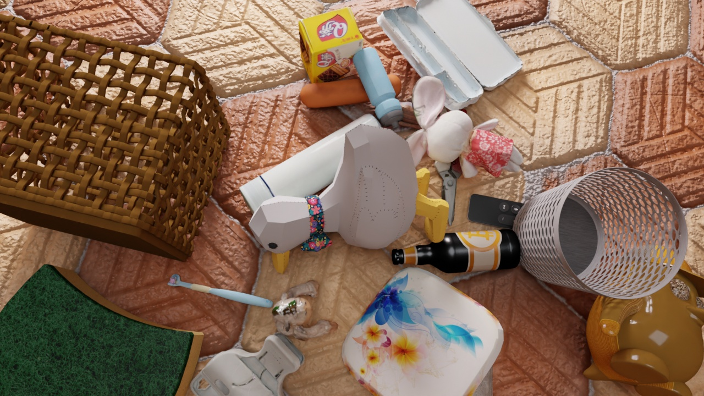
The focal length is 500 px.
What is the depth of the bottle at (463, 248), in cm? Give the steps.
Edge pixels: (391, 256), (520, 248)
Real size across the view ≈ 19.0 cm
Size in pixels = √((520 - 391)² + (256 - 248)²) = 129 px
Distance = focal length × real size / size in pixels = 500 × 19.0 / 129 = 73.6 cm
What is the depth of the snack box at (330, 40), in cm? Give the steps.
Edge pixels: (321, 13), (339, 78)
Real size across the view ≈ 10.6 cm
Size in pixels = √((339 - 321)² + (78 - 13)²) = 67 px
Distance = focal length × real size / size in pixels = 500 × 10.6 / 67 = 79.1 cm
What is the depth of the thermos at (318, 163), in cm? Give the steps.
Edge pixels: (247, 203), (381, 125)
Real size across the view ≈ 23.3 cm
Size in pixels = √((381 - 247)² + (203 - 125)²) = 155 px
Distance = focal length × real size / size in pixels = 500 × 23.3 / 155 = 75.2 cm
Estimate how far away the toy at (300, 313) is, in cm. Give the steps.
Edge pixels: (291, 287), (315, 337)
Real size across the view ≈ 7.6 cm
Size in pixels = √((315 - 291)² + (337 - 287)²) = 55 px
Distance = focal length × real size / size in pixels = 500 × 7.6 / 55 = 69.1 cm
